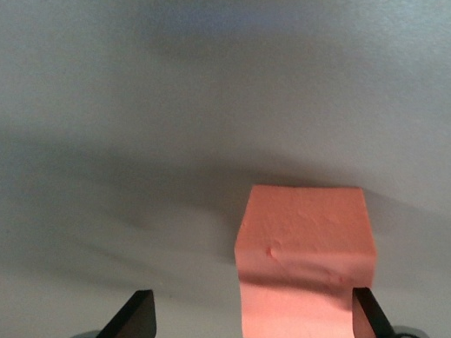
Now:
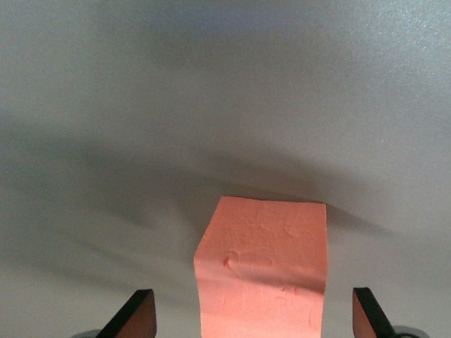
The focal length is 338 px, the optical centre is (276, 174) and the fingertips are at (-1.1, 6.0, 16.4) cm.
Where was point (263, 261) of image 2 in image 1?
[308, 249]
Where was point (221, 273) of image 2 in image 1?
[263, 263]
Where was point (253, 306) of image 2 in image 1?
[297, 296]
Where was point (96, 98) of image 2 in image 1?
[118, 98]
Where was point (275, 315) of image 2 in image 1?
[321, 304]
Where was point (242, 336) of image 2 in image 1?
[285, 327]
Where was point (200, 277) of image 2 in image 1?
[241, 269]
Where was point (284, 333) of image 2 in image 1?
[330, 322]
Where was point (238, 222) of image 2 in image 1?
[275, 211]
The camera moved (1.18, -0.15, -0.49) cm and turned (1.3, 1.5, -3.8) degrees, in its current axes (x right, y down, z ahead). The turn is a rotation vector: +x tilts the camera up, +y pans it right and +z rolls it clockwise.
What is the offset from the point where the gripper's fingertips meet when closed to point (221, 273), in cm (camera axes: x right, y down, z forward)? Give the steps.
In image 1: (263, 263)
Lens distortion: small
Without the rotation = (263, 263) rotated by (-1.3, -1.5, 3.8) degrees = (248, 270)
Shift in x = 248 - 221 = 27 px
Pixels from centre = 248 - 276 = -28 px
Depth = (focal length * move right - pixels from centre * move ahead) / shift = (338 * 1.18 - (-28) * (-0.49)) / 27 = (398.84 - 13.72) / 27 = 385.12 / 27 = 14.3 cm
Right of the camera = (x - centre x) * depth / focal length = (221 - 276) * 14.3 / 338 = -2.3 cm
Down from the camera = (y - centre y) * depth / focal length = (273 - 174) * 14.3 / 338 = 4.2 cm
From the fingertips = (right, down, depth) - fingertips = (-2.3, 4.2, 14.3) - (-1.1, 6.0, 16.4) = (-1.2, -1.8, -2.1) cm
Would closing now pinch that exact spot? no
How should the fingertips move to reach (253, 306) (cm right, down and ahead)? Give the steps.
In image 1: (297, 296)
Lens distortion: small
Without the rotation = (297, 296) rotated by (-1.3, -1.5, 3.8) degrees = (280, 305)
Shift in x = 280 - 253 = 27 px
Pixels from centre = 280 - 276 = 4 px
Depth = (focal length * move right - pixels from centre * move ahead) / shift = (338 * 1.18 - 4 * (-0.49)) / 27 = (398.84 - (-1.96)) / 27 = 400.8 / 27 = 14.8 cm
Right of the camera = (x - centre x) * depth / focal length = (253 - 276) * 14.8 / 338 = -1.0 cm
Down from the camera = (y - centre y) * depth / focal length = (306 - 174) * 14.8 / 338 = 5.8 cm
From the fingertips = (right, down, depth) - fingertips = (-1.0, 5.8, 14.8) - (-1.1, 6.0, 16.4) = (0.1, -0.2, -1.6) cm
Would closing now pinch that exact spot? yes
